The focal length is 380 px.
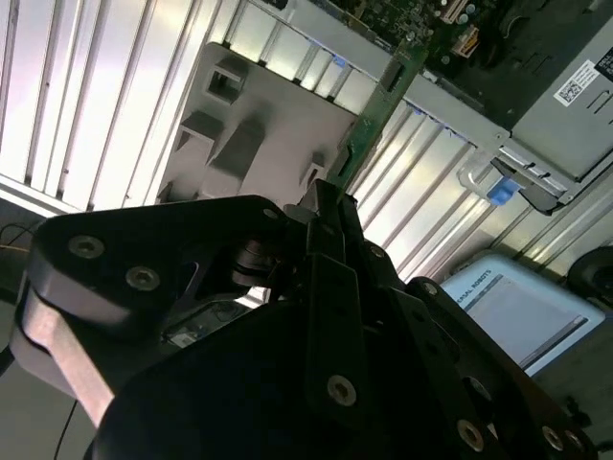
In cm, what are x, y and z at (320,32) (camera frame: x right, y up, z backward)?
(0.9, 11.4, -22.0)

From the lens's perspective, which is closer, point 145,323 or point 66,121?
point 145,323

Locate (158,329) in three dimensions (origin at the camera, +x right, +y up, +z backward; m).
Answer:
(-0.028, -0.020, -0.073)

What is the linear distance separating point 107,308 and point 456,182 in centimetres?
44.1

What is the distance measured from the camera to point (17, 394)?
1.49 metres

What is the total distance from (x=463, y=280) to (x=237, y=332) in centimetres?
45.5

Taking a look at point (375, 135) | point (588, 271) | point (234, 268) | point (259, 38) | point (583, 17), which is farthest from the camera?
point (588, 271)

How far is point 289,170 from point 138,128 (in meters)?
0.18

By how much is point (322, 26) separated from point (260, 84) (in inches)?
7.36

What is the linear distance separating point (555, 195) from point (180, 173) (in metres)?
0.38

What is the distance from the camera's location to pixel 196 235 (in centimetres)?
9.2

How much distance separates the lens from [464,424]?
0.223 ft

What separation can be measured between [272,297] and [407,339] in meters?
0.04

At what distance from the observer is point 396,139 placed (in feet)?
1.39

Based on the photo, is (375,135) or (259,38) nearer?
(375,135)

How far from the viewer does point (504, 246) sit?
1.604 ft

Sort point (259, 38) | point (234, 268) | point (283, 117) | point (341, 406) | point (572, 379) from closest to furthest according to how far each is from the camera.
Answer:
point (341, 406) < point (234, 268) < point (259, 38) < point (283, 117) < point (572, 379)

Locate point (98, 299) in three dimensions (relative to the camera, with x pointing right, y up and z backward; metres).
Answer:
(-0.037, -0.013, -0.067)

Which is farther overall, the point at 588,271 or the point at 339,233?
the point at 588,271

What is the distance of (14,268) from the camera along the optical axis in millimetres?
1617

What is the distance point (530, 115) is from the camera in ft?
0.80

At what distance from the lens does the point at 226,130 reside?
421mm

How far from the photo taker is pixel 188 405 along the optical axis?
0.06 metres
